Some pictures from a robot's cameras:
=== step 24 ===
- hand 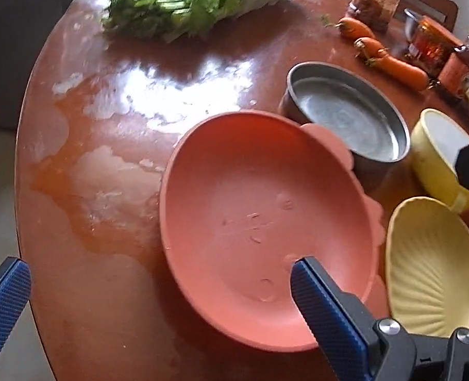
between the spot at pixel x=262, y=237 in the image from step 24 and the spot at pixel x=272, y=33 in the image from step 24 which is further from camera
spot at pixel x=272, y=33 in the image from step 24
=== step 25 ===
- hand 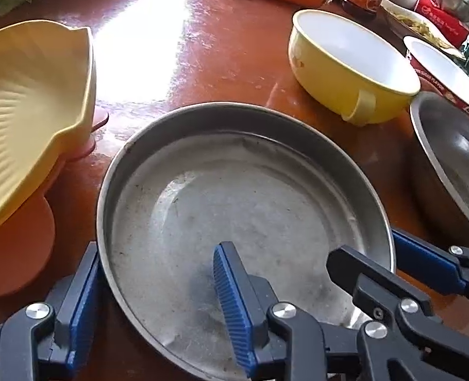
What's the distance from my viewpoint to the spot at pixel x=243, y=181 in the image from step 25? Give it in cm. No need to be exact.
16
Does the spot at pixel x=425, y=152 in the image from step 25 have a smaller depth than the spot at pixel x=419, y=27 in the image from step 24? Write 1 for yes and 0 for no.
1
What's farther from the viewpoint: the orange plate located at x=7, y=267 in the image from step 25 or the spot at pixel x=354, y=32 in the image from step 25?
spot at pixel x=354, y=32 in the image from step 25
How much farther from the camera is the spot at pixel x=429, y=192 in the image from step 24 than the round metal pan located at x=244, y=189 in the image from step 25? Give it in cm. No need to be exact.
11
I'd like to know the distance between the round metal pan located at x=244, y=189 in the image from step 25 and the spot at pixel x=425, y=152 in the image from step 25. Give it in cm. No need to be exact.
11
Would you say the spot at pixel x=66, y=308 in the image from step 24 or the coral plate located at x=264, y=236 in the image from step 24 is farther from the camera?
coral plate located at x=264, y=236 in the image from step 24
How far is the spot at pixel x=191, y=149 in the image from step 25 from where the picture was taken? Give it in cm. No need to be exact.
16
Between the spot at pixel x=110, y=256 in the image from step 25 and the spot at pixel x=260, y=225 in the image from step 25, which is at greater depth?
spot at pixel x=260, y=225 in the image from step 25
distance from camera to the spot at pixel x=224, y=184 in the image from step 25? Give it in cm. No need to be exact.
16
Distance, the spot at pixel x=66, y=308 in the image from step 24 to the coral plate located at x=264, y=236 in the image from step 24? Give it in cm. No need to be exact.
12
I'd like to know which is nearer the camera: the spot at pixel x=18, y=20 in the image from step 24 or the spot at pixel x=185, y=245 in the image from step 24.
spot at pixel x=185, y=245 in the image from step 24
